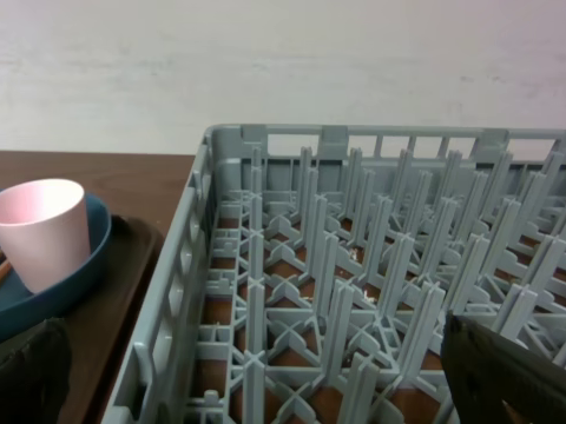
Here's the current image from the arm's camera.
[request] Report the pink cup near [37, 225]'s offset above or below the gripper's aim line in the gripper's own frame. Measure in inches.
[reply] down: 2.2in
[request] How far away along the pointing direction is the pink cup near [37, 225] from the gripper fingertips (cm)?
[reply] 18.0cm
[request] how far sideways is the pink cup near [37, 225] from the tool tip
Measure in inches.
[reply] left: 6.2in
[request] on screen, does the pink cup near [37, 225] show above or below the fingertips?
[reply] above
